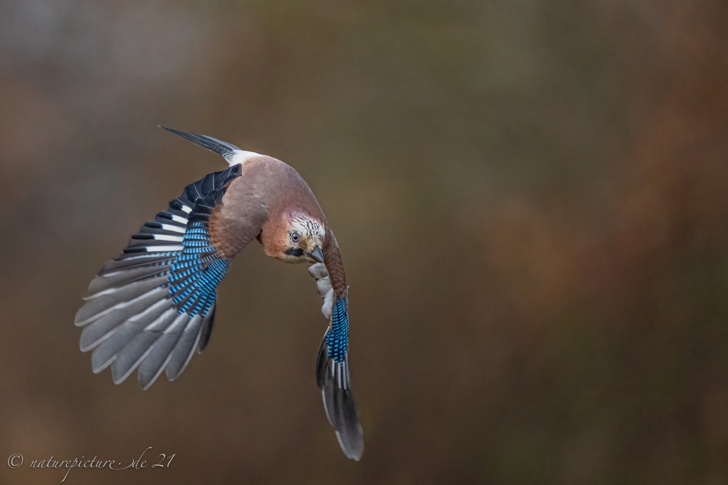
From the lens, the flying jay near column 198, row 259 is about 60.8 centimeters away.
